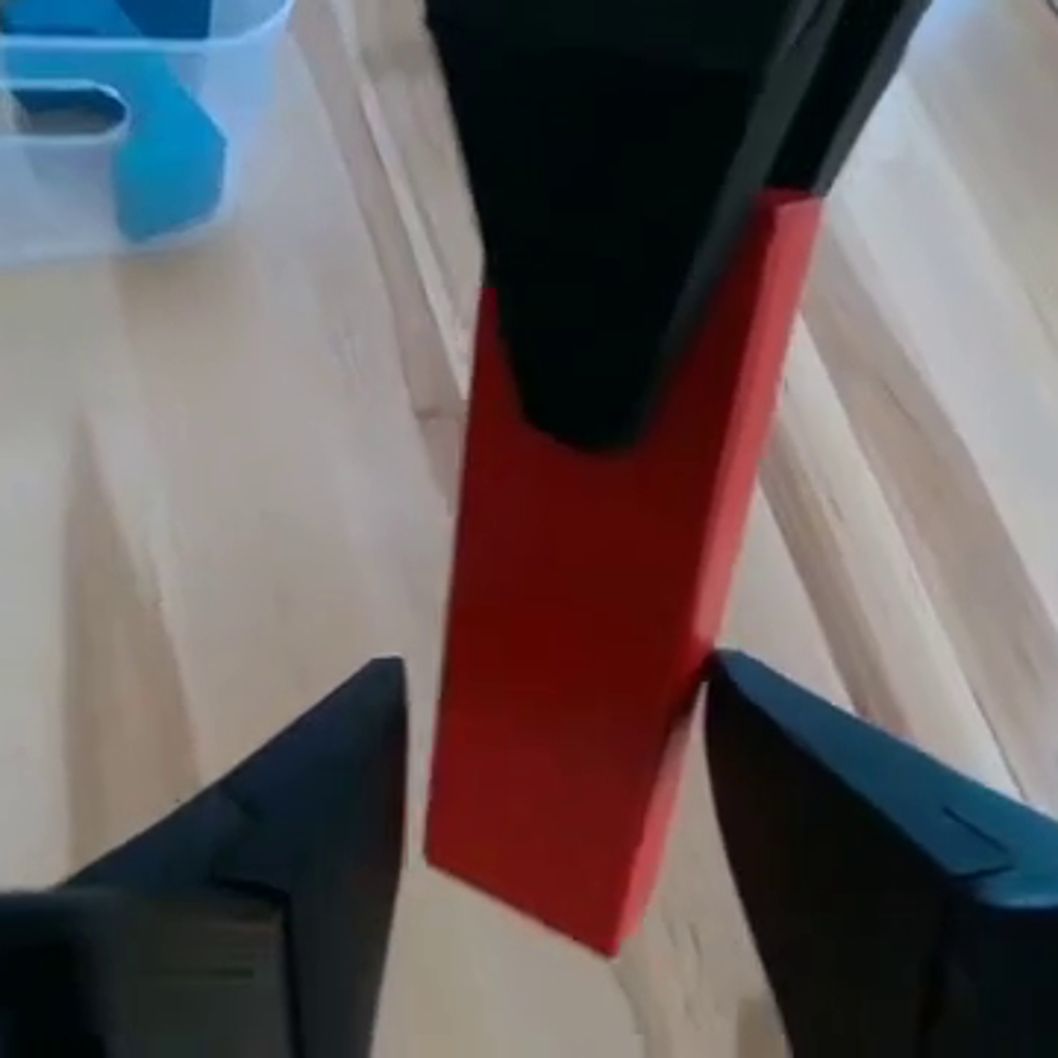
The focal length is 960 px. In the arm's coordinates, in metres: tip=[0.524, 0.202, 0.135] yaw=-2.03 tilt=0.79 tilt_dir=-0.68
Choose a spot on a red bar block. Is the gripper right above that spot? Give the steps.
Red bar block: pixel (595, 533)
Where the gripper would land: (567, 693)
Error right in the image ≈ -0.003 m
Error up in the image ≈ 0.012 m
Image right, in the arm's axes = (cos(yaw), sin(yaw)) = (cos(-2.03), sin(-2.03)) = (-0.443, -0.896)
Image up, in the arm's axes = (-sin(yaw), cos(yaw)) = (0.896, -0.443)
Move = error right · image right + error up · image up = -0.003 · (-0.443, -0.896) + 0.012 · (0.896, -0.443) = (0.012, -0.003) m
New position = tip + move = (0.524, 0.202) + (0.012, -0.003) = (0.536, 0.199) m
Length of the move = √(0.012² + (-0.003)²) = 0.012 m
Lined up (within 0.02 m)? 0.012 < 0.02, so yes
